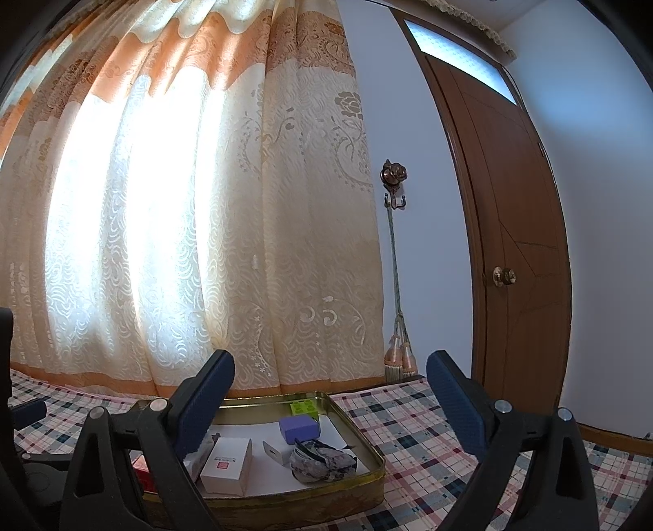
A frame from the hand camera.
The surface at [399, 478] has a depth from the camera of 193 mm.
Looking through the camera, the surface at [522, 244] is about 710 mm away.
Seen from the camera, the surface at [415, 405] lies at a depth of 357 mm.
